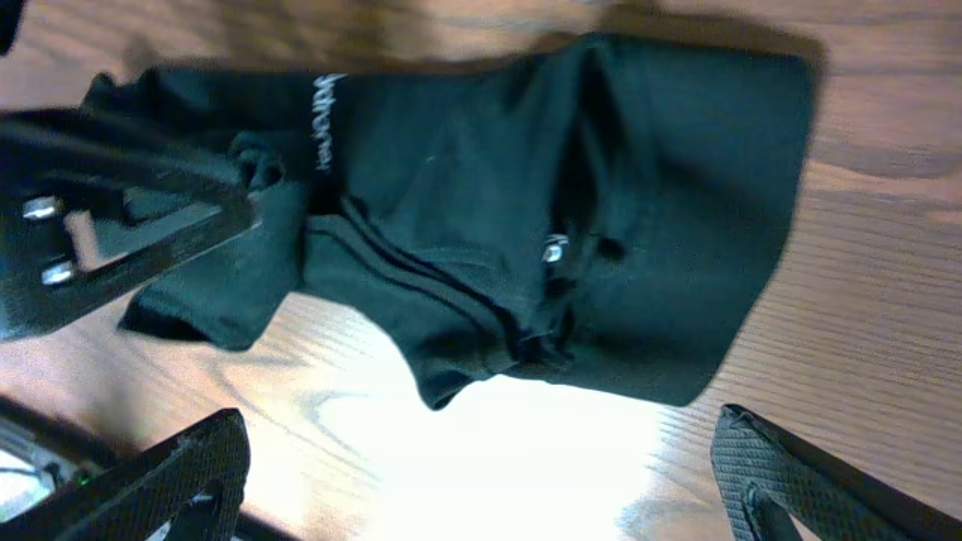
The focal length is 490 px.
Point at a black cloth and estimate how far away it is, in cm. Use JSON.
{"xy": [609, 155], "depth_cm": 21.1}
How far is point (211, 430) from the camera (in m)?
0.08
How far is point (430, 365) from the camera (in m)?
0.25
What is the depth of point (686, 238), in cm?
21.8
